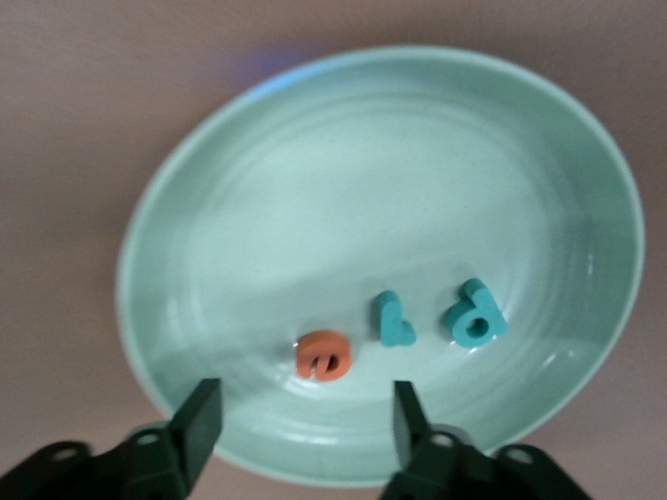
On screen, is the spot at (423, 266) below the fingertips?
no
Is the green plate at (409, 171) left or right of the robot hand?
right
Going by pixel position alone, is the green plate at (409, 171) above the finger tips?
yes
